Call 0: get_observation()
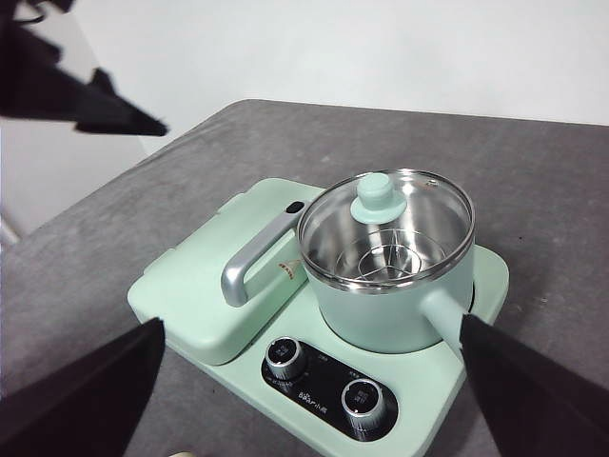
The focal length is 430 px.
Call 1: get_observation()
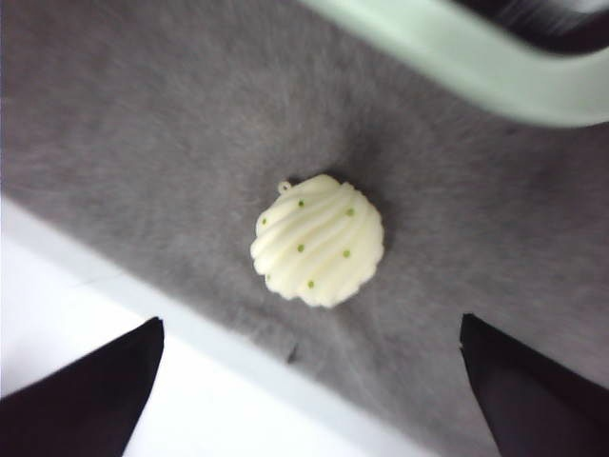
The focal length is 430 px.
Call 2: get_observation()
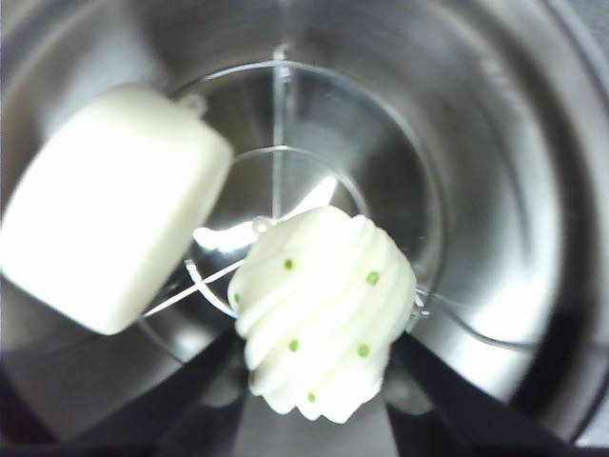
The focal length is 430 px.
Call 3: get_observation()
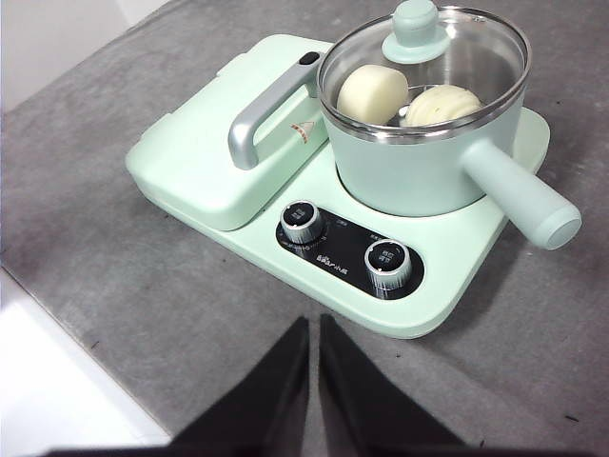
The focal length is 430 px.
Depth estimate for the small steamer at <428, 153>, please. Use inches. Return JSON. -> {"answer_in": 11.5}
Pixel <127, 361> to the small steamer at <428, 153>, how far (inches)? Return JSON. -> {"answer_in": 12.4}
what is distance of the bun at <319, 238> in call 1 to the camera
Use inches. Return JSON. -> {"answer_in": 6.7}
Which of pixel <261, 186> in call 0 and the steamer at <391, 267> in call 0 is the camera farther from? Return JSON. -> {"answer": "pixel <261, 186> in call 0"}
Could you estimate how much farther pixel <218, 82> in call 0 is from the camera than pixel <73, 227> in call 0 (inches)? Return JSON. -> {"answer_in": 12.9}
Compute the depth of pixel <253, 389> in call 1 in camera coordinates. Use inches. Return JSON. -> {"answer_in": 8.4}
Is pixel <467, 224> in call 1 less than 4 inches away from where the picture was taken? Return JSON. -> {"answer": false}
